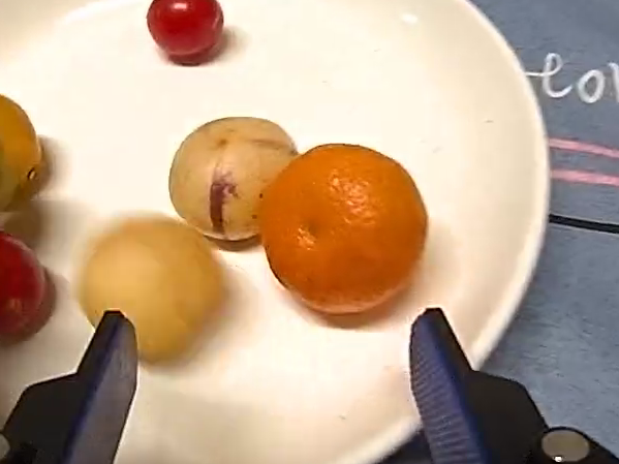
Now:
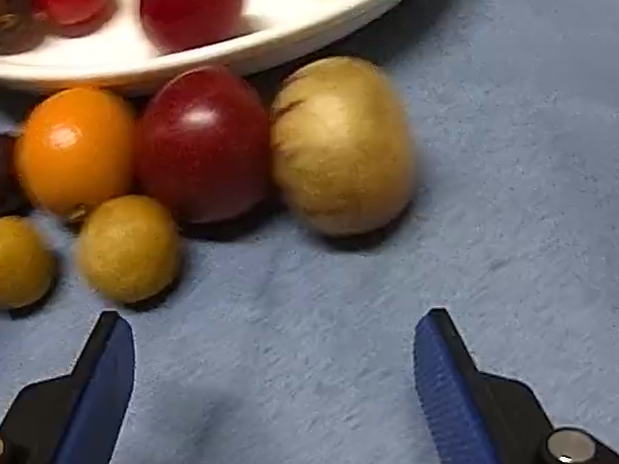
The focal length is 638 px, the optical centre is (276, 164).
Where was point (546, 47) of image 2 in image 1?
[611, 414]
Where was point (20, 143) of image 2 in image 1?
out of view
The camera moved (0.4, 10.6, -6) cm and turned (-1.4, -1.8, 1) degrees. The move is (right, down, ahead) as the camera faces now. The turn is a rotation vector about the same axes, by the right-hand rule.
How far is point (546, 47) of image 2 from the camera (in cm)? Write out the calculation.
Same point in image 1: (611, 414)
Lens distortion: too large to triangulate
Depth by eye ≈ 20.8 cm
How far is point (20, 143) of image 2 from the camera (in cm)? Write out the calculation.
Same point in image 1: out of view, so can't triangulate
Depth by eye ≈ 18.1 cm
